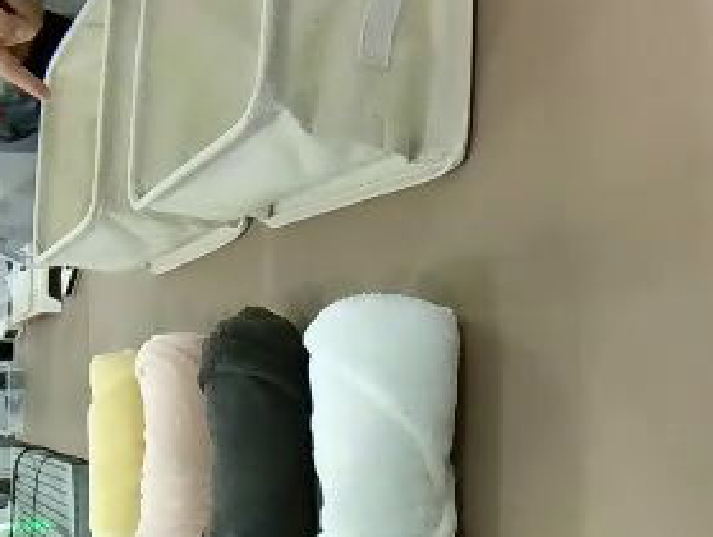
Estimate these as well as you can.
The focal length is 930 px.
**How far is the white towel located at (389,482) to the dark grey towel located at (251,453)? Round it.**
7 inches

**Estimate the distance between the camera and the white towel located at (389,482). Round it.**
18 inches

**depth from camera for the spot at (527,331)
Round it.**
18 inches

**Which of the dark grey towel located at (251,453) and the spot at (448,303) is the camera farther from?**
the dark grey towel located at (251,453)

